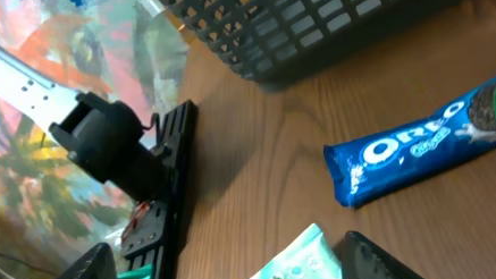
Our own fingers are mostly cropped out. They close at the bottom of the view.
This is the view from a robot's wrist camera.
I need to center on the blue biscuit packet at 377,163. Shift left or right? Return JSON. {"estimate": "right"}
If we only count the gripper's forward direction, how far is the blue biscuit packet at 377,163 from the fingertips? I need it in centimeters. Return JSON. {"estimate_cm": 19.0}
